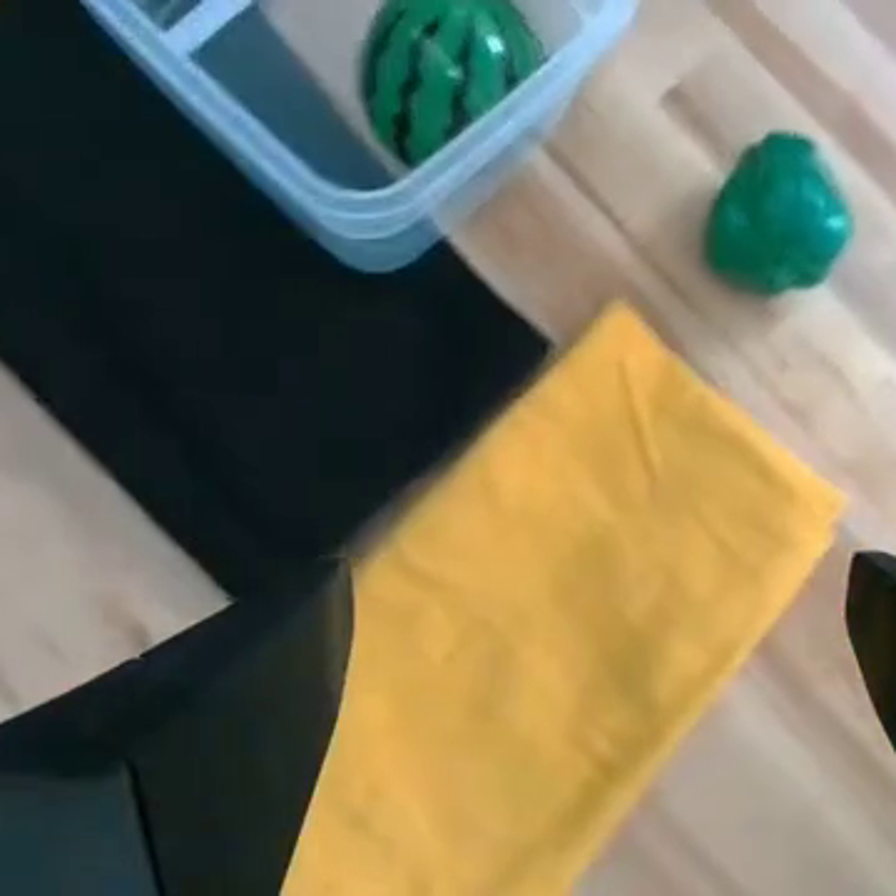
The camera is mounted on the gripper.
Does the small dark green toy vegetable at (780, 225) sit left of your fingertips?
no

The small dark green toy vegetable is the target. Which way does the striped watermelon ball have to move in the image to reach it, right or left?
right

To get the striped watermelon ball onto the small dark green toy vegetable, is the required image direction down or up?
down

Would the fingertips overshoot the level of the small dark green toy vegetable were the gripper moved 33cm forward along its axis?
yes

